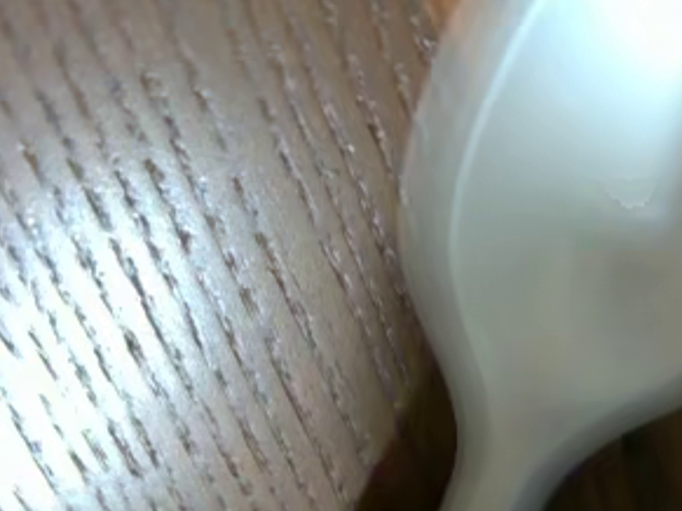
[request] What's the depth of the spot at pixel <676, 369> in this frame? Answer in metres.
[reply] About 0.08 m.
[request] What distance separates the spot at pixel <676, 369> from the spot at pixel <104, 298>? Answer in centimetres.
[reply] Approximately 6 cm.
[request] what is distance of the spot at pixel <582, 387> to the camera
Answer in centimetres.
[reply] Approximately 8 cm.
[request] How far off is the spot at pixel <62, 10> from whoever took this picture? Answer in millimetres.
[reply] The depth is 82 mm.
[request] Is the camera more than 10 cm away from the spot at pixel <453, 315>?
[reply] no
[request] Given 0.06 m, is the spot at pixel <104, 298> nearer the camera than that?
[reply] no
